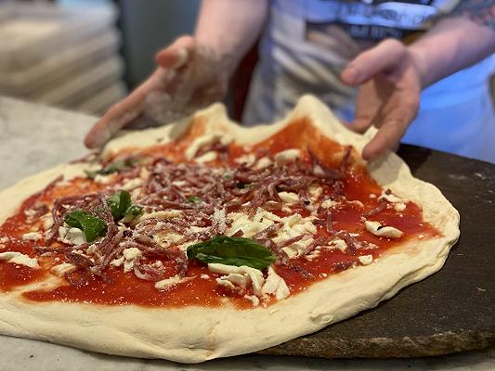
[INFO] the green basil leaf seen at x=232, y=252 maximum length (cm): 6
